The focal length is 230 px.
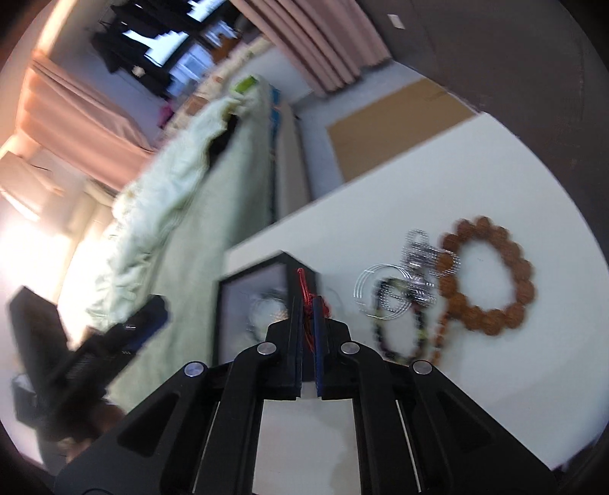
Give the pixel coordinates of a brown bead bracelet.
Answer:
[491, 278]

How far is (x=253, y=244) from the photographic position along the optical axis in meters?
0.351

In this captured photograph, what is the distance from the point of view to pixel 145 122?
1.731 metres

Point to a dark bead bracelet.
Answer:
(396, 323)

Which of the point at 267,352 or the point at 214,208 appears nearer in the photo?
the point at 267,352

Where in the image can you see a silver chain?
(418, 247)

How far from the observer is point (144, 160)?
1.640m

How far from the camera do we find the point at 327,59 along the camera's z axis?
1.151 m

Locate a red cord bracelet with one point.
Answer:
(303,283)

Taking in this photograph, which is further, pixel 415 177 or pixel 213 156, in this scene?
pixel 213 156

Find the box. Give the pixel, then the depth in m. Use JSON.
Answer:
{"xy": [250, 304], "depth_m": 0.290}

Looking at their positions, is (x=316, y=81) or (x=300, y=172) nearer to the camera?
(x=300, y=172)

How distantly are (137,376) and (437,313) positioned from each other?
68.8cm

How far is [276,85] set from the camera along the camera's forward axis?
4.553 ft

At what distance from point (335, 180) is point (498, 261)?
0.914m

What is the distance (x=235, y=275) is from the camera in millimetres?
253

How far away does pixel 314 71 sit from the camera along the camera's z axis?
4.016ft

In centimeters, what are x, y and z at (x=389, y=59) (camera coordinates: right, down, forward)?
(62.5, -136.8, 125.9)

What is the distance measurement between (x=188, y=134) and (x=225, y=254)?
1.981 feet

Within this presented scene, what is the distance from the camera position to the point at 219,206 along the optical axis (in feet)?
1.681

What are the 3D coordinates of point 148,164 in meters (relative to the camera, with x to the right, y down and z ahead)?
(-1.237, -0.625, 1.472)

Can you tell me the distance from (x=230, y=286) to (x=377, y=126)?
41.58 inches
